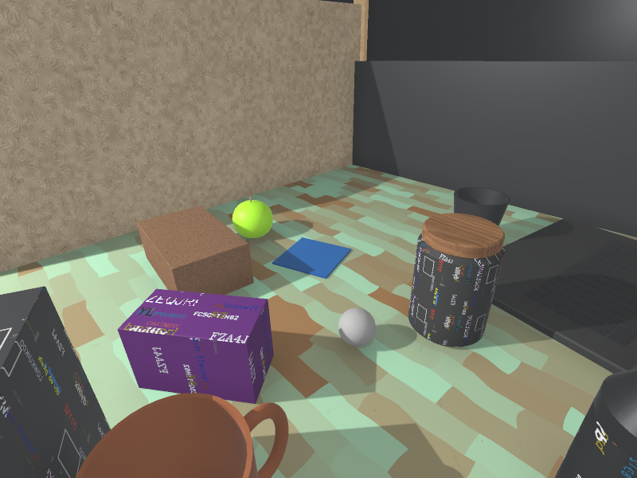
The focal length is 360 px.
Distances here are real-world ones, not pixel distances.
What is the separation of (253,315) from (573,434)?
0.303m

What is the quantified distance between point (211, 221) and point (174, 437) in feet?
1.204

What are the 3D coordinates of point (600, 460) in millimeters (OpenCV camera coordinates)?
(178, 140, 224)

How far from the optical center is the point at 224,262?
1.579ft

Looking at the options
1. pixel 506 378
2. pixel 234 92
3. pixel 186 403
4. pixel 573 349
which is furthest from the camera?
pixel 234 92

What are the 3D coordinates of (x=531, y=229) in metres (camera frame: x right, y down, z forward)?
(0.398, -0.019, 0.665)

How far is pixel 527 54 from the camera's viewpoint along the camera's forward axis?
7.007 feet

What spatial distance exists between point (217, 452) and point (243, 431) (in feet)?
0.207

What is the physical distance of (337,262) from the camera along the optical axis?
567 millimetres

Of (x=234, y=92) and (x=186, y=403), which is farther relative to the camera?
(x=234, y=92)

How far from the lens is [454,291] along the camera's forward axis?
36.5 cm

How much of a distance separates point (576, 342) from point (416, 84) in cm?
65.2

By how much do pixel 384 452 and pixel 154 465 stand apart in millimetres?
179

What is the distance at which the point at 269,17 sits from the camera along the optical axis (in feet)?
2.410

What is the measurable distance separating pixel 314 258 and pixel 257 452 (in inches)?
12.48

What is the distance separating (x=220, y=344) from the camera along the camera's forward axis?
0.313 m

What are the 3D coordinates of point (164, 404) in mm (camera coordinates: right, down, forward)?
(-96, 103, 221)

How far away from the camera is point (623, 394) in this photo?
215mm

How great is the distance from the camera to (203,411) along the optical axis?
0.750 ft

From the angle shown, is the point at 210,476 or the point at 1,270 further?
the point at 1,270

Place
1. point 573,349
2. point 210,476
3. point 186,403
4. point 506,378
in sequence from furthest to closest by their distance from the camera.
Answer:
point 573,349
point 506,378
point 210,476
point 186,403

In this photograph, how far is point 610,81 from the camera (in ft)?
1.919

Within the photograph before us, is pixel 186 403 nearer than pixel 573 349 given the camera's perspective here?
Yes
